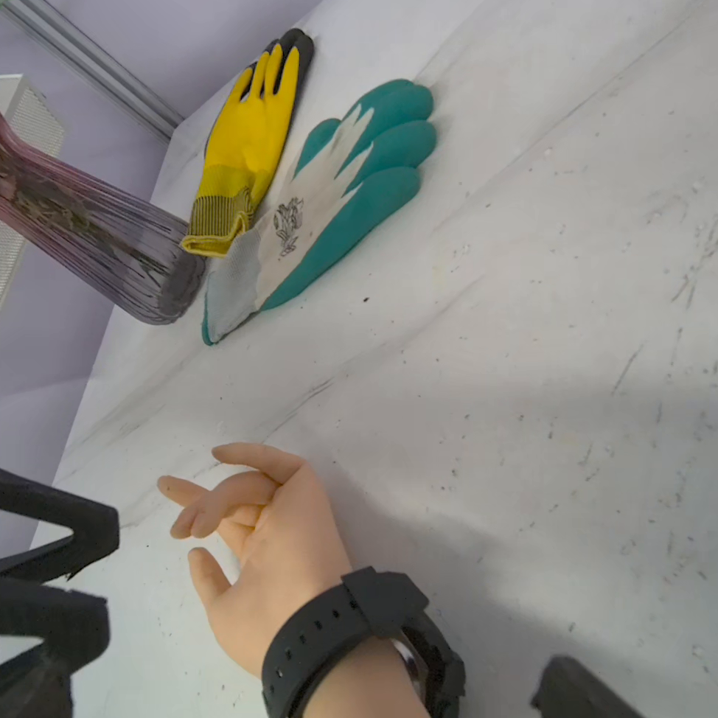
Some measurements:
> If the photo is cropped starting at the lower edge, would the teal glove be removed before the black watch?
no
> Imagine walking toward the camera from a point far beyond both objects along its line of sight. Which would you reach first, the black watch or the teal glove?
the teal glove
> Suppose a person claims the teal glove is closer to the lens than the black watch. Is that person wrong or right?
wrong
